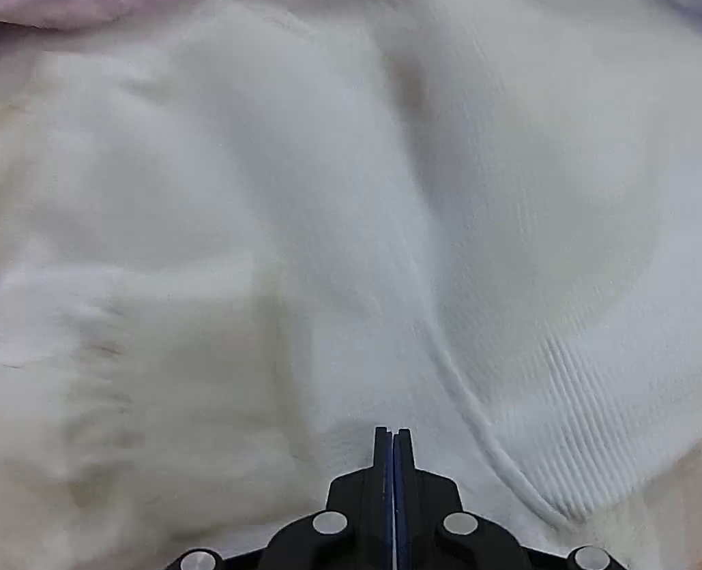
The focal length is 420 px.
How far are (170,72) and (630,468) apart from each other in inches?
11.08

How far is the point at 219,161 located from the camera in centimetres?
18.0

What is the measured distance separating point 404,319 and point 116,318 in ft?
0.395

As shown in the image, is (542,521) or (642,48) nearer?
(542,521)

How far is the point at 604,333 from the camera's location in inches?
5.24

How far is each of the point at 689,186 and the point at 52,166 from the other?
13.48 inches

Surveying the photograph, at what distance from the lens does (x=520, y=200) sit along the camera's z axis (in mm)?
148

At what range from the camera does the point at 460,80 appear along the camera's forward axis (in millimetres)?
157

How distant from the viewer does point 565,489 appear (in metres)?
0.114

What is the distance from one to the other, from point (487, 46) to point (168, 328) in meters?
0.179

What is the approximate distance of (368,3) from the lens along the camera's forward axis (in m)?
0.218

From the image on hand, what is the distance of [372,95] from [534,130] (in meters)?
0.076

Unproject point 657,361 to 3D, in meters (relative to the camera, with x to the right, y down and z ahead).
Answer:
(0.113, 0.025, 0.124)

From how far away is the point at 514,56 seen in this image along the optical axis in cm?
16.1

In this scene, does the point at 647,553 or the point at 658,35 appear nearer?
the point at 647,553

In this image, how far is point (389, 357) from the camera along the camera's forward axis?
0.146 m

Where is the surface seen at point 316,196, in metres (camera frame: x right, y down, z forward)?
(-0.014, -0.036, 0.170)

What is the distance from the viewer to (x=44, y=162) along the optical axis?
0.193m

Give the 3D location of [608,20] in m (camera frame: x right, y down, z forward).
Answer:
(0.167, -0.190, 0.206)

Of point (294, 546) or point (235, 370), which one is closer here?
point (294, 546)

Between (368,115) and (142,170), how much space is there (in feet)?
0.362

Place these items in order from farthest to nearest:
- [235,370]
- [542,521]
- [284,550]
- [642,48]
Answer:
1. [642,48]
2. [235,370]
3. [542,521]
4. [284,550]

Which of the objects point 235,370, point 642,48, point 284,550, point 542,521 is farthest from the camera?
point 642,48
